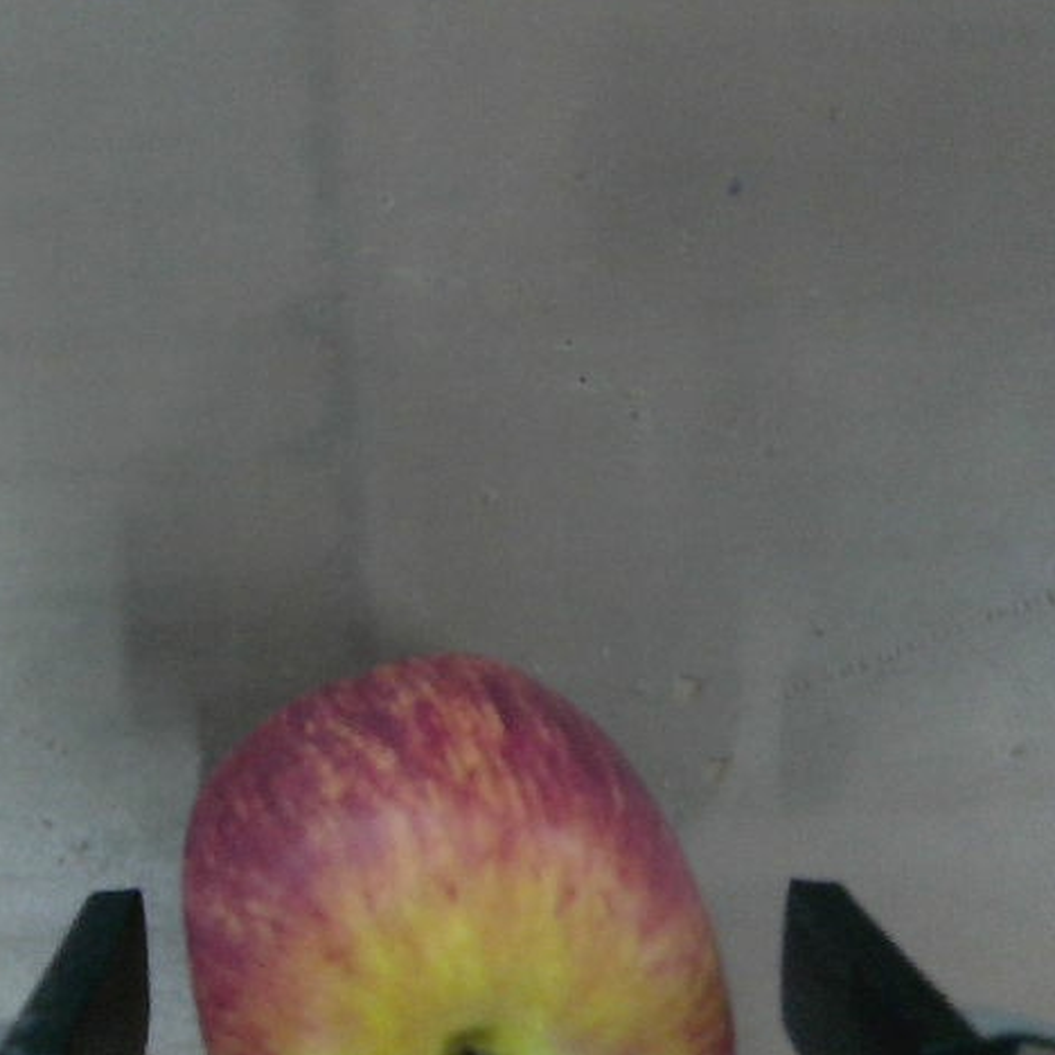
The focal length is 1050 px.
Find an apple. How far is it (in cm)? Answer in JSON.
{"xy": [438, 882], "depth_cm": 10.5}
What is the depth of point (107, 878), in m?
0.165
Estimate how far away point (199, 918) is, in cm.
11.5
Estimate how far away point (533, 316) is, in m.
0.159
